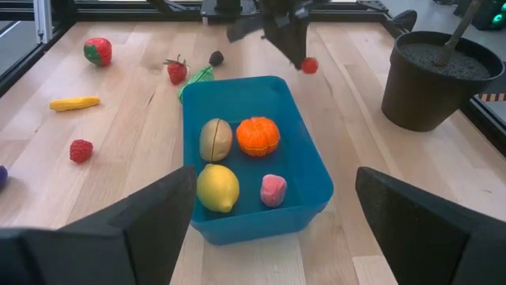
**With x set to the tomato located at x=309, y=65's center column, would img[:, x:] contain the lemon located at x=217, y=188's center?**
No

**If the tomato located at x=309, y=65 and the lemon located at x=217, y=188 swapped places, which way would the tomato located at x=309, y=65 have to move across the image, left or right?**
Left

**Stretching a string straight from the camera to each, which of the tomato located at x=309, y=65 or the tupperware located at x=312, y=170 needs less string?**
The tupperware

